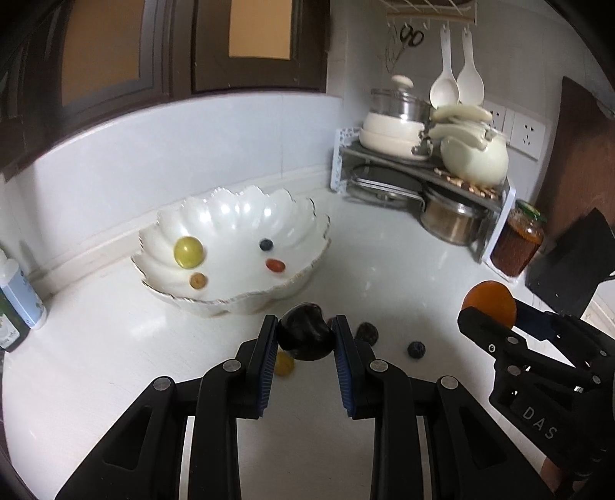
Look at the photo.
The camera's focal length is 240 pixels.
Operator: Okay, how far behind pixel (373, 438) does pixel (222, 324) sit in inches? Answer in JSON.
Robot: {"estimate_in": 3.9}
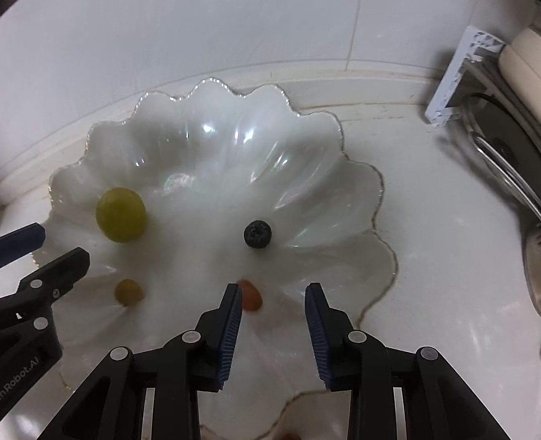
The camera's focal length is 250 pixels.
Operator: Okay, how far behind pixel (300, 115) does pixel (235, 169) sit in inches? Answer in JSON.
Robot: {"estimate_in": 1.3}
